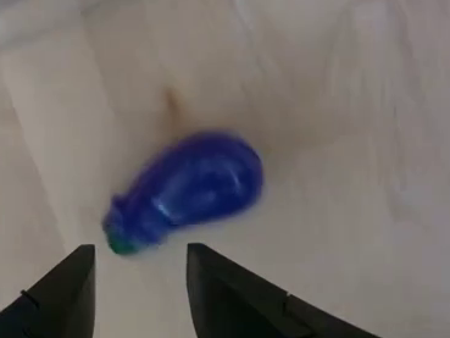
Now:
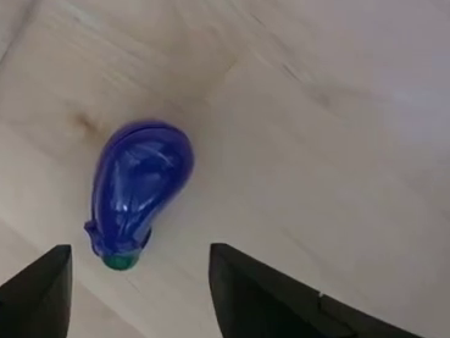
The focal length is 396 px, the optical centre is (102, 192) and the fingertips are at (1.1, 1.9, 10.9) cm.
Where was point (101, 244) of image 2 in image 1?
[120, 223]
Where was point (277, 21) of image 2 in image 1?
[409, 120]
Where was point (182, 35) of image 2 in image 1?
[317, 80]
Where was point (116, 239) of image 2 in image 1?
[137, 227]
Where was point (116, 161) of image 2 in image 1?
[188, 162]
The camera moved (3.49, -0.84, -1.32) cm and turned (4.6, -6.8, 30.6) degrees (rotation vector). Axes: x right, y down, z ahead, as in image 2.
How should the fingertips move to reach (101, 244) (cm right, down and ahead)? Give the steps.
Same point in image 1: (120, 223)
Lens distortion: small
Corrected for the turn = (120, 223) rotated by (-4.6, 6.8, -30.6) degrees = (188, 228)
Shift in x = 188 - 101 = 87 px
Pixels from centre = 188 - 102 = 86 px
Depth = (focal length * move right - pixels from centre * move ahead) / shift = (396 * 3.49 - 86 * (-1.32)) / 87 = (1382.04 - (-113.52)) / 87 = 1495.56 / 87 = 17.2 cm
Right of the camera = (x - centre x) * depth / focal length = (101 - 102) * 17.2 / 396 = 0.0 cm
Down from the camera = (y - centre y) * depth / focal length = (244 - 192) * 17.2 / 396 = 2.3 cm
From the fingertips = (right, down, depth) - fingertips = (0.0, 2.3, 17.2) - (1.1, 1.9, 10.9) = (-1.1, 0.4, 6.3) cm
Between the fingers? no
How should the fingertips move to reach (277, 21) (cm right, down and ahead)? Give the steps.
Same point in image 1: (409, 120)
Lens distortion: small
Corrected for the turn = (409, 120) rotated by (-4.6, 6.8, -30.6) degrees = (399, -22)
Shift in x = 399 - 277 = 122 px
Pixels from centre = 399 - 102 = 297 px
Depth = (focal length * move right - pixels from centre * move ahead) / shift = (396 * 3.49 - 297 * (-1.32)) / 122 = (1382.04 - (-392.04)) / 122 = 1774.08 / 122 = 14.5 cm
Right of the camera = (x - centre x) * depth / focal length = (277 - 102) * 14.5 / 396 = 6.4 cm
Down from the camera = (y - centre y) * depth / focal length = (21 - 192) * 14.5 / 396 = -6.3 cm
From the fingertips = (right, down, depth) - fingertips = (6.4, -6.3, 14.5) - (1.1, 1.9, 10.9) = (5.3, -8.2, 3.6) cm
Between the fingers? no
